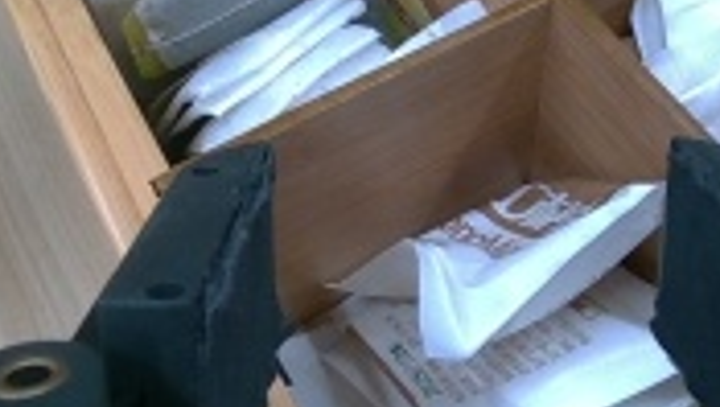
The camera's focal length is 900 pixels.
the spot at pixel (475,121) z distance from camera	161 mm.
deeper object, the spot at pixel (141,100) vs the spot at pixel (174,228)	The spot at pixel (141,100).
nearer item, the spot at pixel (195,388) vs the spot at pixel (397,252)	The spot at pixel (195,388).
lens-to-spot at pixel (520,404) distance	135 mm.
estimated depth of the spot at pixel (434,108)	152 mm.
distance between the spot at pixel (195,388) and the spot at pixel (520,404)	76 mm.
